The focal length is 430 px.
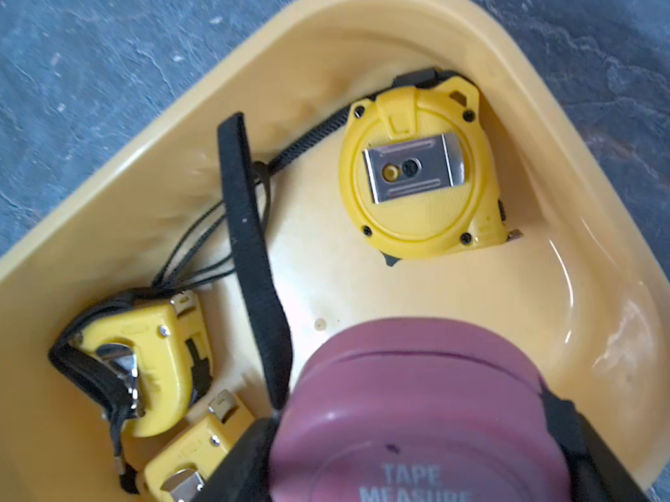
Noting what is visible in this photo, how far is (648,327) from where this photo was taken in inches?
4.27

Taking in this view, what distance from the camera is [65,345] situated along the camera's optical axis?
0.22m

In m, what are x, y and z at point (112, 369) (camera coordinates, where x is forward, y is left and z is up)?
(0.217, 0.094, -0.047)

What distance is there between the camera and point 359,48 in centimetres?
14.8

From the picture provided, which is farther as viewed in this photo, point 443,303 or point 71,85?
point 71,85

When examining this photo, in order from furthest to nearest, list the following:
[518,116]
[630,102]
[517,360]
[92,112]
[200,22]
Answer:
1. [92,112]
2. [200,22]
3. [630,102]
4. [518,116]
5. [517,360]

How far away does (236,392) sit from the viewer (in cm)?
22.6

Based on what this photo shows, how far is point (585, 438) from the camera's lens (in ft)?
0.23

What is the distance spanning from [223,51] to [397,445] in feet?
0.60

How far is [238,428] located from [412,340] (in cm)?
15.2

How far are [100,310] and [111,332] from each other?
0.01 metres

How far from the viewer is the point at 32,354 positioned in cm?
21.7

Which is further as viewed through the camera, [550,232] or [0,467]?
[0,467]

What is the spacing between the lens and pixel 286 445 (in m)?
0.08

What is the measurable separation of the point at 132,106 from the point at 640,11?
0.23m

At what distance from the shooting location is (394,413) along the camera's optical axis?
0.07 meters

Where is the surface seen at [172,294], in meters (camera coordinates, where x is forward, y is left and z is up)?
(0.219, 0.071, -0.017)

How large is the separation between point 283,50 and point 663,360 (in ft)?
0.45

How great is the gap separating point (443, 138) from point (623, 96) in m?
0.08

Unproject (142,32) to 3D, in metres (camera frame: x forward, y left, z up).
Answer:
(0.214, 0.088, 0.096)

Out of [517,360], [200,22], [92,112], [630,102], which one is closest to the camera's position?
[517,360]

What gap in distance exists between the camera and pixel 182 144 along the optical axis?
0.15 meters

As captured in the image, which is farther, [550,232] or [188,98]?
[550,232]
